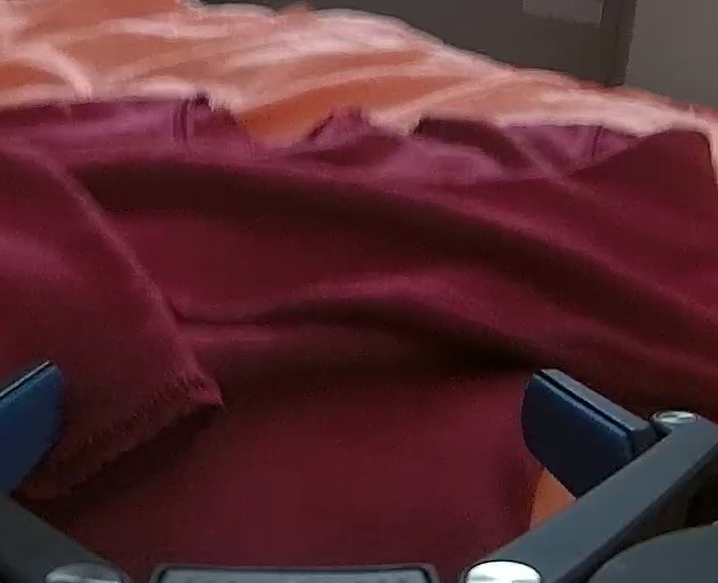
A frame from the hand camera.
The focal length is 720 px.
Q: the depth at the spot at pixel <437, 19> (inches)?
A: 85.3 in
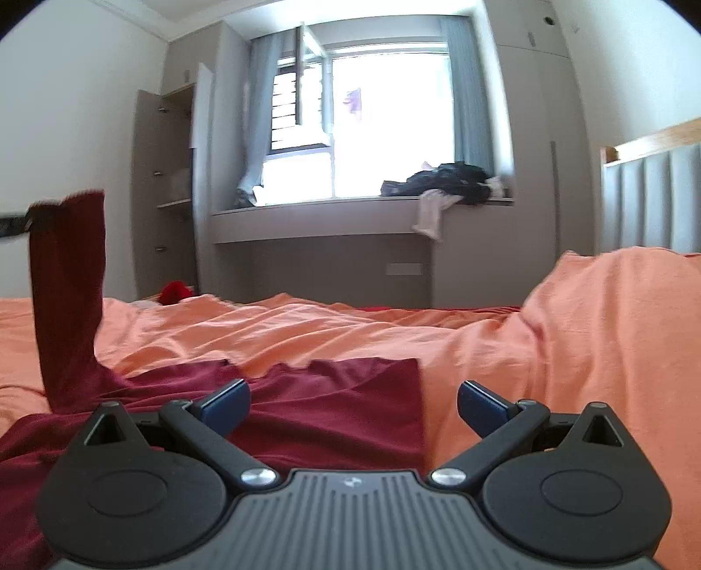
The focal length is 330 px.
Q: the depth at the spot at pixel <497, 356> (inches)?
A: 15.0 in
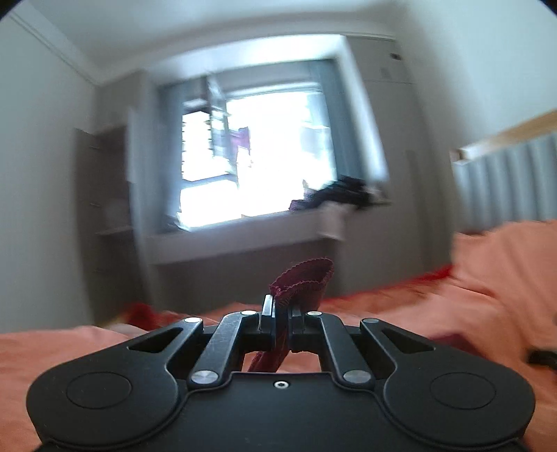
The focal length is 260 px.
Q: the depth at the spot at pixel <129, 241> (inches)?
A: 88.1 in
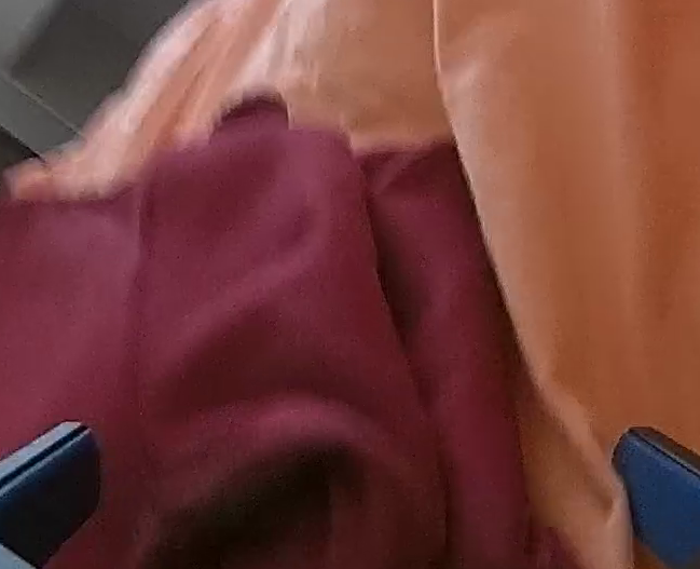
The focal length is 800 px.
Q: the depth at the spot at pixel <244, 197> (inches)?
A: 8.6 in
